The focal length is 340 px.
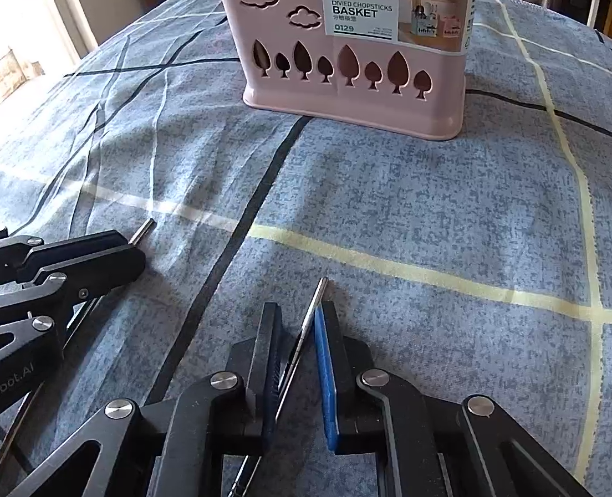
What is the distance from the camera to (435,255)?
5.35 inches

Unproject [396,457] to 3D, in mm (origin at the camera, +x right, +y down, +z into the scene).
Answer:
(18, 41, 56)

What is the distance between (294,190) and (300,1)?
0.099 metres

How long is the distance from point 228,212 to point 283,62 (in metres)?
0.098

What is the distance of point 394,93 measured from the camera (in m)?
0.169

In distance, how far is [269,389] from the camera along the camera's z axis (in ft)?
0.267

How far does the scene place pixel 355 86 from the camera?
0.576ft

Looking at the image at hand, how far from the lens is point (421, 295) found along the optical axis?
12.7 centimetres

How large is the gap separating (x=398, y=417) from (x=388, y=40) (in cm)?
16.1

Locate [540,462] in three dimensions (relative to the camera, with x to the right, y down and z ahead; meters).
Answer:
(0.049, 0.045, 0.048)

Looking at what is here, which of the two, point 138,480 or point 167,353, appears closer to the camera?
point 138,480

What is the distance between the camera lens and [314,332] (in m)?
0.125

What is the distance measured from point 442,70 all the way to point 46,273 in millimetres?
202

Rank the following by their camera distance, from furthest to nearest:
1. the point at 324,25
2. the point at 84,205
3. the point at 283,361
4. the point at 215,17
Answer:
the point at 215,17, the point at 84,205, the point at 324,25, the point at 283,361

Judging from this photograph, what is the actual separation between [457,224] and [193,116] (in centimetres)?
17.1

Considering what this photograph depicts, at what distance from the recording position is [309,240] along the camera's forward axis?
0.481ft

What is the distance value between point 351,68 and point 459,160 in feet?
0.252

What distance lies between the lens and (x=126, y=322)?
0.133 metres

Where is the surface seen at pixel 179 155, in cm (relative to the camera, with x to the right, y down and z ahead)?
(-7.5, -5.5, 18.8)

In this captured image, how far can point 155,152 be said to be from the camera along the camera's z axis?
192 millimetres

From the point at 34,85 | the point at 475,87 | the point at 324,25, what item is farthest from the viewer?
the point at 34,85

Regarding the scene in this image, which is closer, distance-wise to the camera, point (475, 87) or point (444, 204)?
point (444, 204)
